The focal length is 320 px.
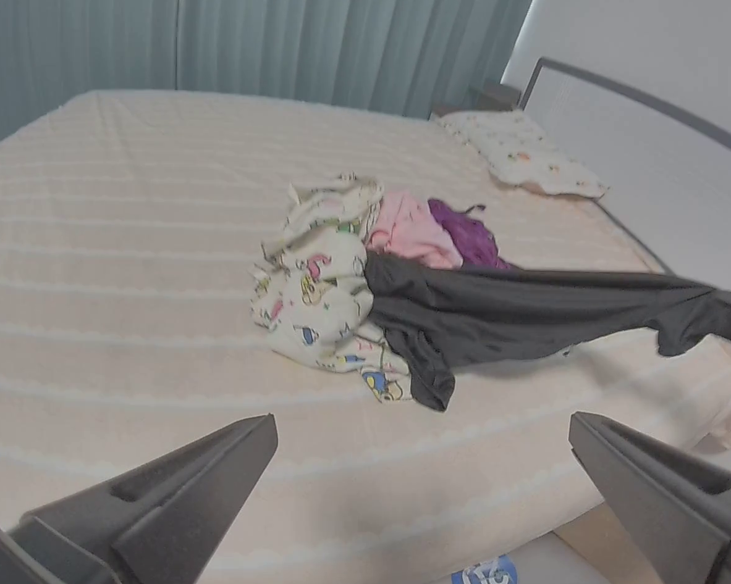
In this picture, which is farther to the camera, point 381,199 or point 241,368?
point 381,199

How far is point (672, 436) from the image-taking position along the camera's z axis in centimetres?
33.4

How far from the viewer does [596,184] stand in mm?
898

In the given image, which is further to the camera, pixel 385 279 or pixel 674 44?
pixel 674 44

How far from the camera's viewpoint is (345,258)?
0.391 metres

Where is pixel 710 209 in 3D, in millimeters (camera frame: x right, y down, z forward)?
(918, -207, 538)

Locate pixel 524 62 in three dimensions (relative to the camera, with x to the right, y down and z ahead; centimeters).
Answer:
(79.0, -119.7, 127.8)

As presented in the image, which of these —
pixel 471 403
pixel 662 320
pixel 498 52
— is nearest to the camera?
pixel 662 320

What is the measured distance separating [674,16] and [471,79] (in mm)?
1147

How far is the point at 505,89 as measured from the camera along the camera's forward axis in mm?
1396

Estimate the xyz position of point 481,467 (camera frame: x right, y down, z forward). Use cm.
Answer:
(11.6, 18.8, 30.4)

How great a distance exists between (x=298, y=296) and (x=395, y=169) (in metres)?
0.586

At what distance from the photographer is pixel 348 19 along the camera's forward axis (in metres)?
1.216

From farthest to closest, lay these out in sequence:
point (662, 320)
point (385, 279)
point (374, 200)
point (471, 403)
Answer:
1. point (374, 200)
2. point (385, 279)
3. point (471, 403)
4. point (662, 320)

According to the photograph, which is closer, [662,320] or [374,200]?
[662,320]

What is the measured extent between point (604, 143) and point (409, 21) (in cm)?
111.0

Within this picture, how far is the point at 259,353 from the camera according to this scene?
0.369 meters

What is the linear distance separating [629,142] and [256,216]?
45.02 inches

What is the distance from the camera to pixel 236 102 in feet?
3.445

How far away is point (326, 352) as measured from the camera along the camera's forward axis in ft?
1.157

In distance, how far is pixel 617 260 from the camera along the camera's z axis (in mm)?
695

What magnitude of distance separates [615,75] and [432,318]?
122.7cm

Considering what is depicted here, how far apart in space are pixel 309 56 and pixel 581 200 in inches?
54.82
